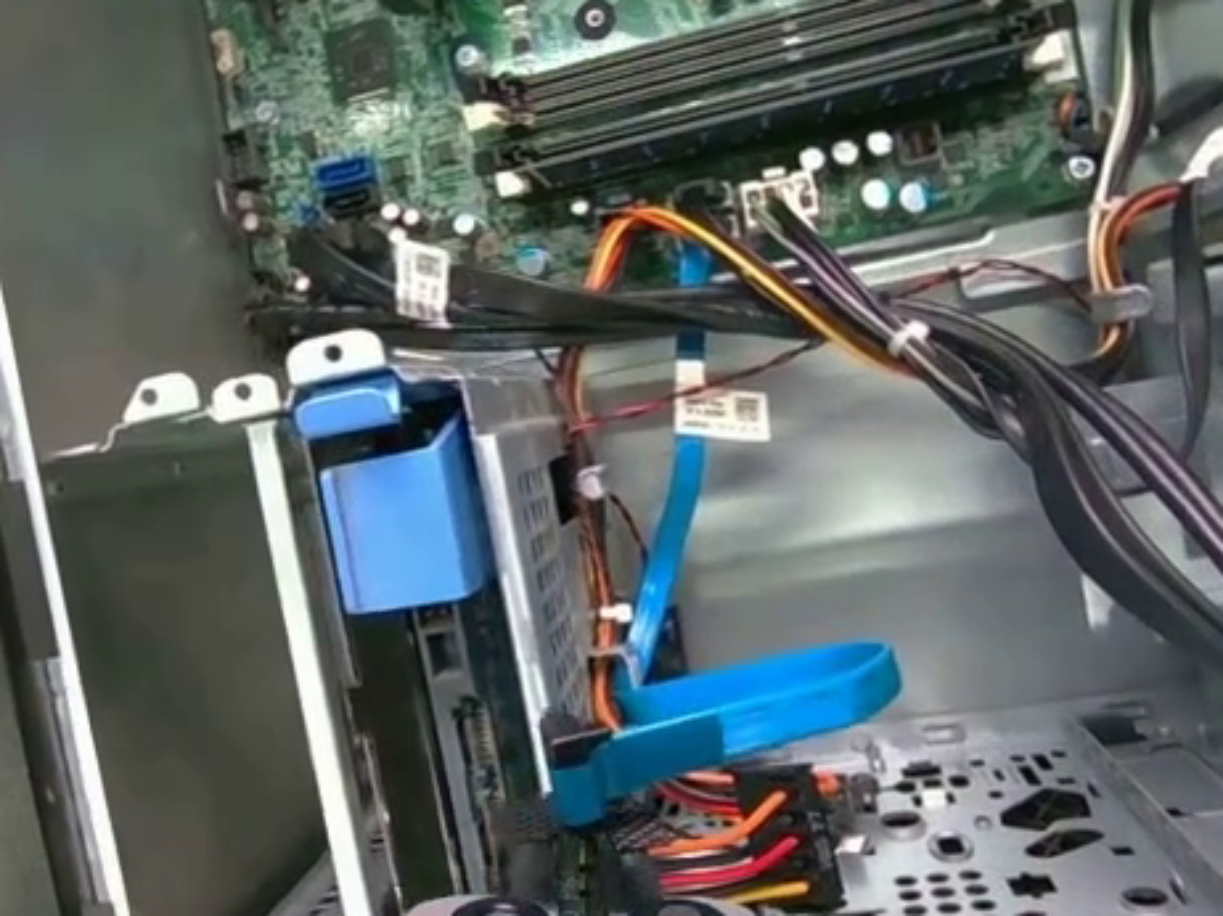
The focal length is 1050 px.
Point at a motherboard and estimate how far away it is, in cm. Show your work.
Pixel: (506, 19)
Opposite edges: (209, 46), (1071, 11)
Apparent span = √((1071 − 209)² + (46 − 11)²) = 863 px
Physical span ≈ 24.5 cm
Depth = focal length × physical span / apparent span = 1050 × 24.5 / 863 = 29.8 cm
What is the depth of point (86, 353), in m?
0.219
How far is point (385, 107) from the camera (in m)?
0.321
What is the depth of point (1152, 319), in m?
0.255
